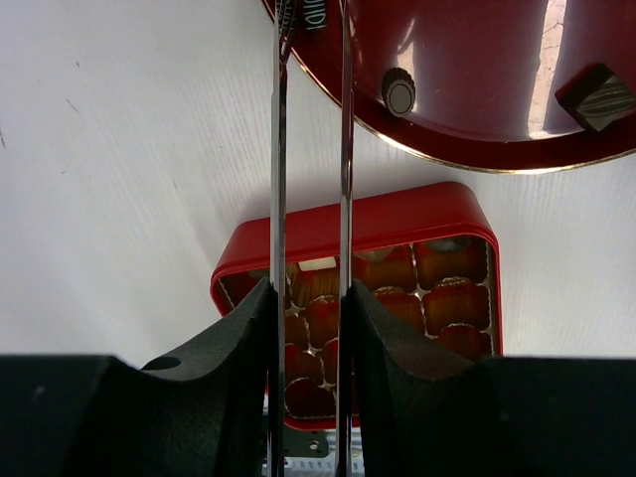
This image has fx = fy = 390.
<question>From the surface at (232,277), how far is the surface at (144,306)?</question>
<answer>137 mm</answer>
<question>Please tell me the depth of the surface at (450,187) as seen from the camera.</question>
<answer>255 mm</answer>
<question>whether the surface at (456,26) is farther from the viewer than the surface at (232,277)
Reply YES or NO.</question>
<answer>NO</answer>
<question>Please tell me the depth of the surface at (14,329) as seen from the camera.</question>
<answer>400 mm</answer>
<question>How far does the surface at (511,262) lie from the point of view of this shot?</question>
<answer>291 mm</answer>
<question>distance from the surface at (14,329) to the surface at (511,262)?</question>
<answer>479 mm</answer>
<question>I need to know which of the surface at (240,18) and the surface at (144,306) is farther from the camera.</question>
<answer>the surface at (144,306)</answer>
